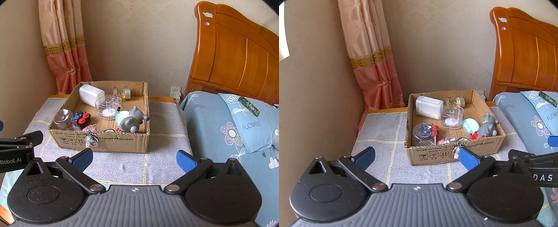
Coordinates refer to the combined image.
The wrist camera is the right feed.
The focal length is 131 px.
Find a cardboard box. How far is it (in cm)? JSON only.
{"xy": [476, 148], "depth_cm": 28.7}
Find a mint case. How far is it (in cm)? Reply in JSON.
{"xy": [470, 125], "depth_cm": 36.0}
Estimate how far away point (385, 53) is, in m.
0.668
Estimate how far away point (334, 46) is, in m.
0.477
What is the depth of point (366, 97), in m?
0.773
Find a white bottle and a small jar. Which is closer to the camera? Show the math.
White bottle: pixel (429, 107), depth ≈ 40.7 cm
Small jar: pixel (455, 101), depth ≈ 48.4 cm
Comparison: 40.7 < 48.4
Closer: white bottle
